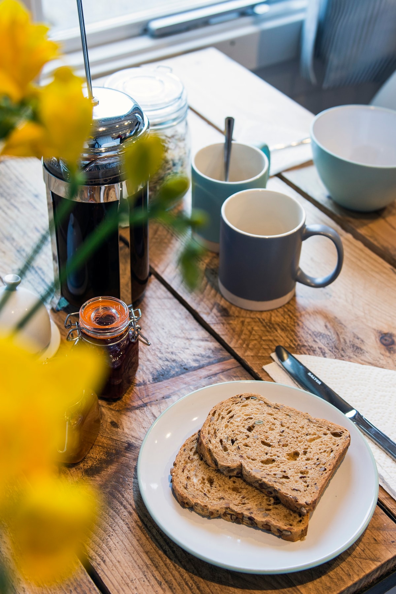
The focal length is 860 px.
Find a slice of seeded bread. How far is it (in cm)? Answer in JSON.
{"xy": [274, 448], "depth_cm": 73.2}
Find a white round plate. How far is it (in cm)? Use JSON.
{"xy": [246, 540], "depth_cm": 68.0}
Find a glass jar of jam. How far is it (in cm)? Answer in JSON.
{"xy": [110, 338], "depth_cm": 74.8}
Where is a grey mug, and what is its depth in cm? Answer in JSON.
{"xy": [266, 249], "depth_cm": 84.8}
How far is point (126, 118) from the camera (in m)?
0.757
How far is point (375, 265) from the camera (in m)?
0.969
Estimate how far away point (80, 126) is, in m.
0.454
